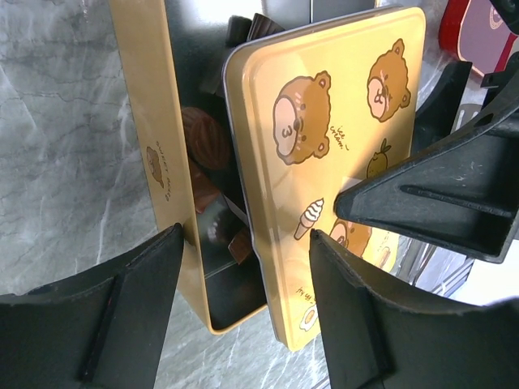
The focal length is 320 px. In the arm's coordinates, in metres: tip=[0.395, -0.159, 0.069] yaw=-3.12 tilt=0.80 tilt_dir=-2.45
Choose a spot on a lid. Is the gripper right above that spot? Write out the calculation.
Lid: pixel (321, 95)
Where the gripper would land: (208, 208)
Error right in the picture ≈ 0.034 m
Error up in the picture ≈ 0.061 m
Picture right, in the arm's axes = (cos(yaw), sin(yaw)) = (cos(-3.12), sin(-3.12)) = (-1.000, -0.022)
Picture up, in the arm's axes = (-sin(yaw), cos(yaw)) = (0.022, -1.000)
Move = error right × picture right + error up × picture up = 0.034 × (-1.000, -0.022) + 0.061 × (0.022, -1.000) = (-0.033, -0.062) m
Target = tip + move = (0.395, -0.159) + (-0.033, -0.062) = (0.362, -0.221) m
Length of the move = √((-0.033)² + (-0.062)²) = 0.070 m
Lined up (within 0.02 m)? 0.070 ≥ 0.02, so no
